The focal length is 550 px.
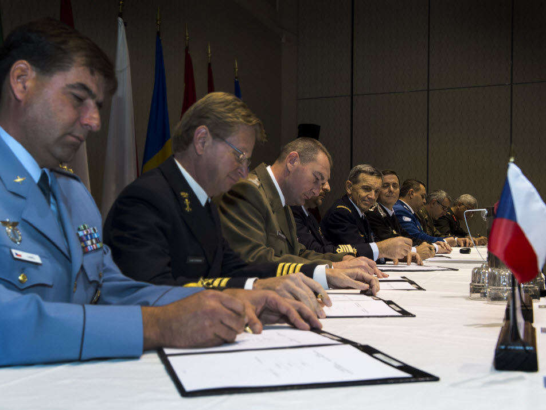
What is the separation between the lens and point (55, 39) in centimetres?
124

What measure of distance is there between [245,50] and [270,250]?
5.18 m

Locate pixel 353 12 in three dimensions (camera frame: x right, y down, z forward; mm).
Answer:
(1300, -3126, 8861)

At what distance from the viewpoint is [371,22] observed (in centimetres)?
874

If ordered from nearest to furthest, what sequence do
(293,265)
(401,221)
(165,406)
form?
1. (165,406)
2. (293,265)
3. (401,221)

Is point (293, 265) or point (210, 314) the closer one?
point (210, 314)

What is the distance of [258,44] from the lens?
7.58 m

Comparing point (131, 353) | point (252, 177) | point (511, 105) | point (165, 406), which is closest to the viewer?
point (165, 406)

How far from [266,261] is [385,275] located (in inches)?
22.6

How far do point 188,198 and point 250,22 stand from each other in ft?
19.4

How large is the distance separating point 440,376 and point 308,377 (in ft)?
0.75

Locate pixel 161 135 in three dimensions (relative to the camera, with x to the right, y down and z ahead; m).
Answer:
(-0.90, -0.56, 4.41)

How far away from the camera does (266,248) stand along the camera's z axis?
2457mm

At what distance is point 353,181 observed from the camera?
488 centimetres

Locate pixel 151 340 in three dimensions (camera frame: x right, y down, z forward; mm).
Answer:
(-232, 258, 1042)

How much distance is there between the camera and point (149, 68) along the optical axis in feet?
16.2

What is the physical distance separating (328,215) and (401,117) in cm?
443

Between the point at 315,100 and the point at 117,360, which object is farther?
the point at 315,100

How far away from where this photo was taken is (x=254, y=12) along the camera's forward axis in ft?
24.3

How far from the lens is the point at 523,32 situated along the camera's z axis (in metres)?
8.02

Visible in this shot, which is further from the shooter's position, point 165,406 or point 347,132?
point 347,132

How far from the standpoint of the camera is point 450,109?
8.33 metres

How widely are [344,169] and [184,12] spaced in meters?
4.03
